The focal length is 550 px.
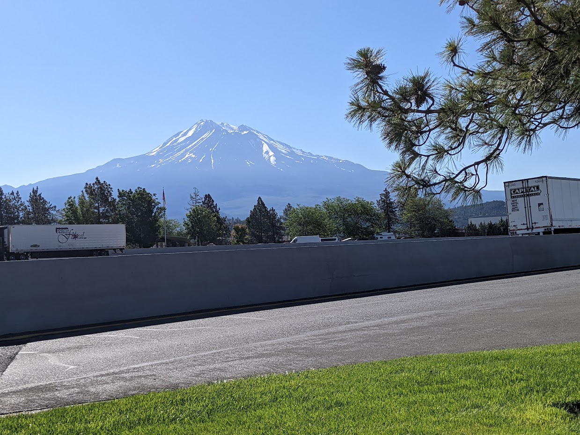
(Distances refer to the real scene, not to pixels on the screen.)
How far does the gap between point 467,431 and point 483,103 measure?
3648 mm

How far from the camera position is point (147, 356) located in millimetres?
7910

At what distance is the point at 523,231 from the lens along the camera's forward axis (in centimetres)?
2802

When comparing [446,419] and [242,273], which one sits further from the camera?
[242,273]

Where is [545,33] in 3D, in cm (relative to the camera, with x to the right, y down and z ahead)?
(255, -183, 550)

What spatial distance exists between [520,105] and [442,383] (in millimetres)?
3017

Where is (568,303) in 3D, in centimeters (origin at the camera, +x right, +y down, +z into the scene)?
(592, 182, 1173)

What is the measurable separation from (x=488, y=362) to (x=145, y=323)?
7.25 meters

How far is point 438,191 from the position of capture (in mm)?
6613

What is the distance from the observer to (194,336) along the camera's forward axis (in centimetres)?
940

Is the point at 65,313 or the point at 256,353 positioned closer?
the point at 256,353

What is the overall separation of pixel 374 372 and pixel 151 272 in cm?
760

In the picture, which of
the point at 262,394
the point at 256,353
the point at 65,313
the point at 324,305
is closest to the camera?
the point at 262,394

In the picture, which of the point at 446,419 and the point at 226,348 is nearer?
the point at 446,419

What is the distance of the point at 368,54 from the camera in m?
6.59

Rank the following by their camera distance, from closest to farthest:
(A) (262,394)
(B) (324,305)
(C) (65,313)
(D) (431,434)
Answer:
(D) (431,434) → (A) (262,394) → (C) (65,313) → (B) (324,305)

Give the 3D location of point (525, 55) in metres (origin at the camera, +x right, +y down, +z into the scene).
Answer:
(2.52, -1.73, 5.89)

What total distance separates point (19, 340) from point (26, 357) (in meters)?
1.80

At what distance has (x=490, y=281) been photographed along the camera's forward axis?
17.7 m

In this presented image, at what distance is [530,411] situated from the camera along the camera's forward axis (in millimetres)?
4445

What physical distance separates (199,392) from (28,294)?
6.64m

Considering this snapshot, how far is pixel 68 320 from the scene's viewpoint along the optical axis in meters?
11.1

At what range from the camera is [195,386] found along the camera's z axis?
5.98 meters
